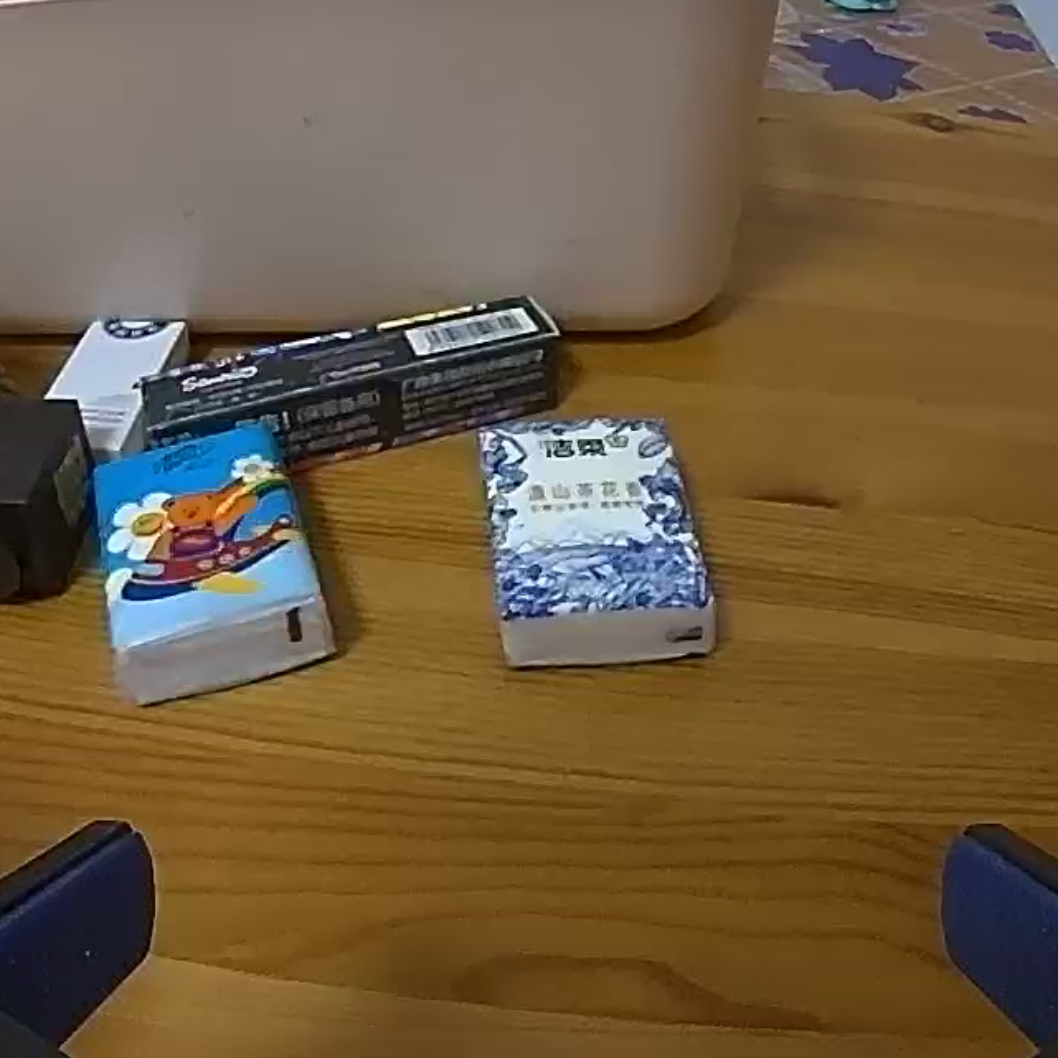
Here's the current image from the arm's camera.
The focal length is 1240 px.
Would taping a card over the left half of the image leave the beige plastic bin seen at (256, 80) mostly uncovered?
no
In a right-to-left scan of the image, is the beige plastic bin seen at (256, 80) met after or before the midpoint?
after
